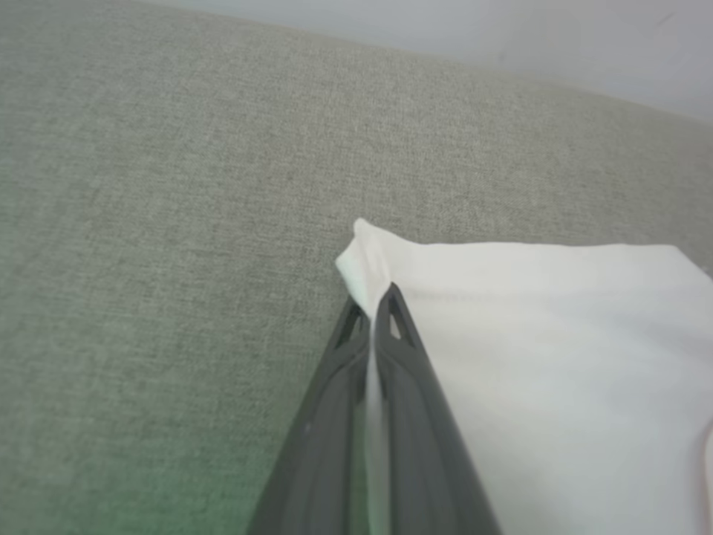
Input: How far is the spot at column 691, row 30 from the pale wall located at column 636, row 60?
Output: Around 4.3 cm.
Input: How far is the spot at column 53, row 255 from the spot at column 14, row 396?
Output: Around 3.7 cm.
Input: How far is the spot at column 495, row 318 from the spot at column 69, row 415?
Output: Around 11.1 cm.
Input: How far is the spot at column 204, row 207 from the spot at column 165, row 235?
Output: Around 1.4 cm.
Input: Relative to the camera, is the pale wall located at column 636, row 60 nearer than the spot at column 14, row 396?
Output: No.
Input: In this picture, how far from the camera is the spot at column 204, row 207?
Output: Around 11.0 cm.
